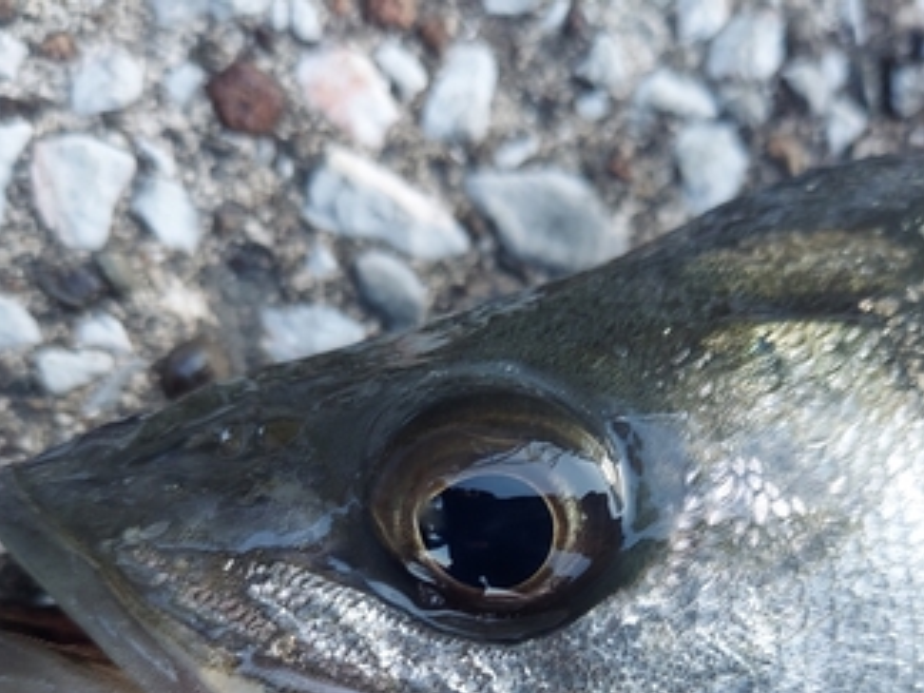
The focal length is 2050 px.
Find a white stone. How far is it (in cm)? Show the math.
Location: (380, 209)
Edges: (312, 178), (469, 246)
Size in the image = sqrt((469 - 312)^2 + (246 - 178)^2) = 171 px
Physical size ≈ 1.3 cm
Depth = focal length * physical size / size in the image = 2050 * 1.3 / 171 = 15.6 cm
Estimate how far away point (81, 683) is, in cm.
11.2
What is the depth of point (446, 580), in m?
0.109
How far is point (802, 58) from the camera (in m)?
0.159
